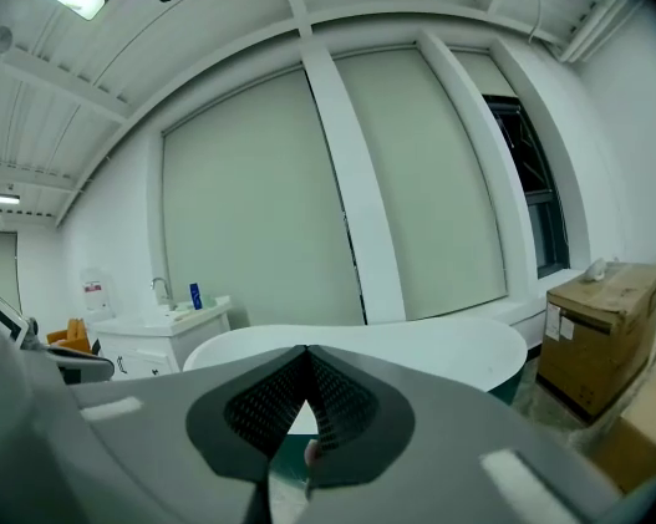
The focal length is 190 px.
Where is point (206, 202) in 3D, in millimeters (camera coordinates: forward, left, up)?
(1238, 936, 460)

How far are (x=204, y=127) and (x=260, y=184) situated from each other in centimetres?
89.7

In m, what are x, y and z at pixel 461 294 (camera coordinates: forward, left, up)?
(0.993, -0.786, -0.194)

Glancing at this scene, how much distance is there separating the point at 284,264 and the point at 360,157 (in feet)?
2.564

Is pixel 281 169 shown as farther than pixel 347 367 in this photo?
Yes

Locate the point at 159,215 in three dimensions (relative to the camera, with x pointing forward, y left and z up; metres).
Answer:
(1.296, 1.508, 0.408)

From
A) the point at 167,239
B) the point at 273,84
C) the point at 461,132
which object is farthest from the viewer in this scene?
the point at 167,239

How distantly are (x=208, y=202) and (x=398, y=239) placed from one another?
4.488 ft

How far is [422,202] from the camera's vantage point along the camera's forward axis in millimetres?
1010

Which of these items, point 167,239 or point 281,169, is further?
point 167,239

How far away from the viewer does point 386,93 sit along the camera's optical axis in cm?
100.7

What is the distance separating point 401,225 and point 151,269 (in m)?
1.892

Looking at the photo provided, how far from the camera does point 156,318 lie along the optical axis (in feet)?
3.399

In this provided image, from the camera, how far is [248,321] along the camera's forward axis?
48.05 inches

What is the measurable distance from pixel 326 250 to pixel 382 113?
97.9 cm

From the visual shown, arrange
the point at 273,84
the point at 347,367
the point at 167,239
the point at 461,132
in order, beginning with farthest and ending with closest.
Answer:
the point at 167,239 > the point at 273,84 > the point at 461,132 > the point at 347,367

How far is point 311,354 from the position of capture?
99 millimetres

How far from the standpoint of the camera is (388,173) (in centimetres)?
103.2

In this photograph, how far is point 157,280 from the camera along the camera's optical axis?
3.964 ft

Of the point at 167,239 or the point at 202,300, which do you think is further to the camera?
the point at 167,239

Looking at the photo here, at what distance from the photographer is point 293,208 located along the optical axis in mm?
1143

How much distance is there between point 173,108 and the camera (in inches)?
42.79

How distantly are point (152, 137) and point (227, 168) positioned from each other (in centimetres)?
108.4
